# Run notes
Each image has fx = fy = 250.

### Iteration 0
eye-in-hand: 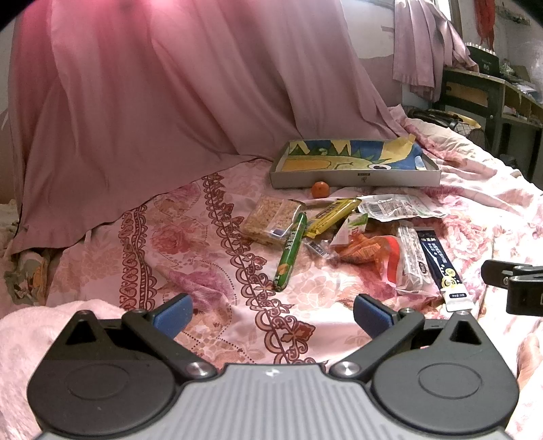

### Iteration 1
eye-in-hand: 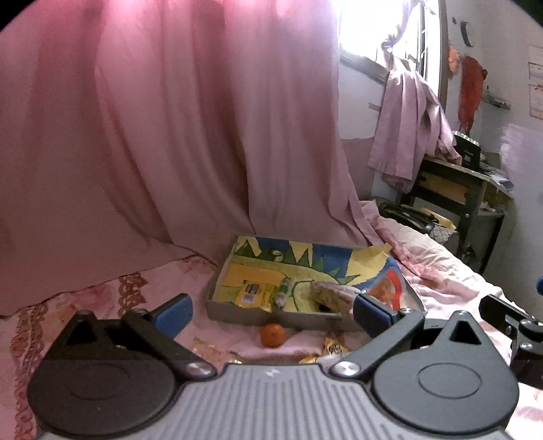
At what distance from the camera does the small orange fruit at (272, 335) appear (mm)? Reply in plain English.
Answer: 316 mm.
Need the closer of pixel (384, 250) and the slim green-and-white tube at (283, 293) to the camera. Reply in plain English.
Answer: The slim green-and-white tube at (283, 293) sits closer.
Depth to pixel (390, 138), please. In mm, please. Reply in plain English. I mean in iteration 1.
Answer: Approximately 790 mm.
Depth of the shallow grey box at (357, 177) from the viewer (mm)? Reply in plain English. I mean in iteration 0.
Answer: Depth: 451 mm.
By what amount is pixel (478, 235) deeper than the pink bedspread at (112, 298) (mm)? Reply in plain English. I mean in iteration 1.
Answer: It's 1141 mm farther away.
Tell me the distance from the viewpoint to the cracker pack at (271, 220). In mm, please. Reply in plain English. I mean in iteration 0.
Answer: Depth: 391 mm.
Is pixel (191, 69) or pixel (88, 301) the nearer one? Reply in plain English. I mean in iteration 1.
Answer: pixel (88, 301)
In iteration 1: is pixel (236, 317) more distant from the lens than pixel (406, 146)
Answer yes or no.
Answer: No
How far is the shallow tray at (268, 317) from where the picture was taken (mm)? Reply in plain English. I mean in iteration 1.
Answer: That's 341 mm.
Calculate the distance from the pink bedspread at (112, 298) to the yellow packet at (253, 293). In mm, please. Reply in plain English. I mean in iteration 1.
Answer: Around 225 mm.
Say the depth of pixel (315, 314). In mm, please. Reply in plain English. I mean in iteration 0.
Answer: I'd say 245 mm.
